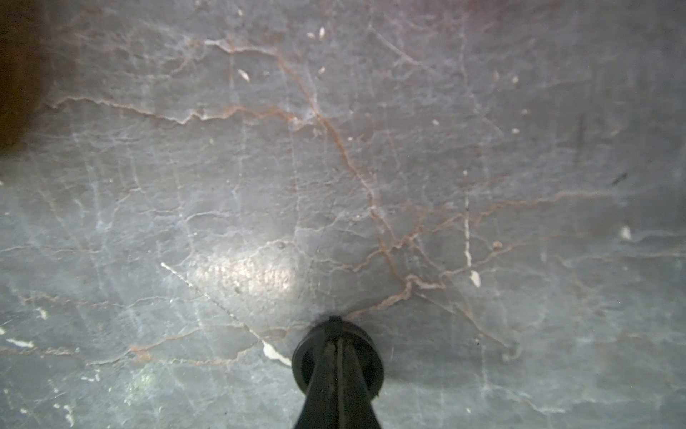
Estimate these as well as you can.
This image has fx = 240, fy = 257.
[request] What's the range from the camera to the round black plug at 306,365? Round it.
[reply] 10 cm
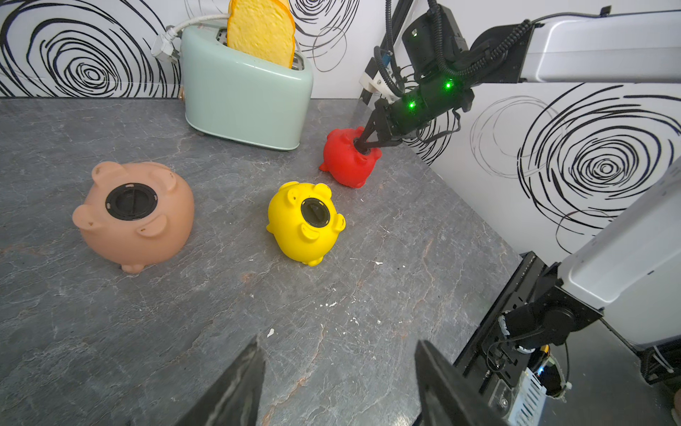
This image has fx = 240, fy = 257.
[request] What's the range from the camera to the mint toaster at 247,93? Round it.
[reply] 42 cm
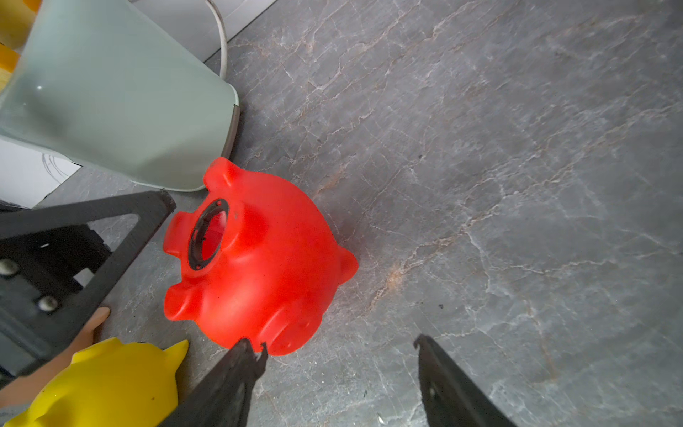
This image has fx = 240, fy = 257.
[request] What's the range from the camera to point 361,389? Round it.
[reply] 18 cm
